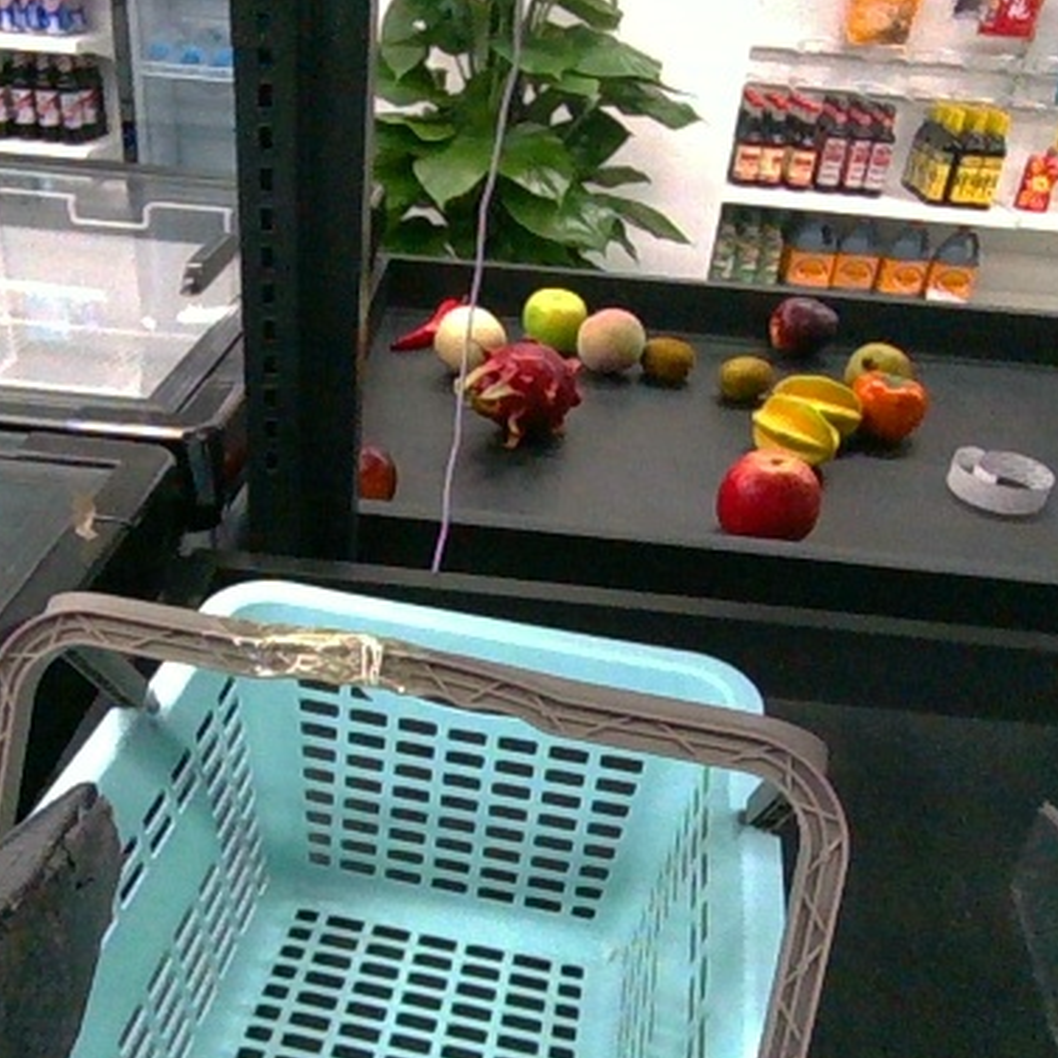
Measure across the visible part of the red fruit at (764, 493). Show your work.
Actual span: about 9.3 cm
Endpoints: (720, 489), (821, 499)
Span in the image = sqrt((821 - 720)^2 + (499 - 489)^2) = 101 px
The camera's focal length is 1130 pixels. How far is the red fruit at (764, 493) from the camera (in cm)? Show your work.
Depth = focal length * actual span / span in the image = 1130 * 9.3 / 101 = 104.0 cm
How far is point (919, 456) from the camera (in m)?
1.28
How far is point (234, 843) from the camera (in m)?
0.61
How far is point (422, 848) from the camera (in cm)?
65.7
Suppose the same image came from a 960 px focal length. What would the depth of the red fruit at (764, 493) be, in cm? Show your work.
Depth = focal length * actual span / span in the image = 960 * 9.3 / 101 = 88.4 cm
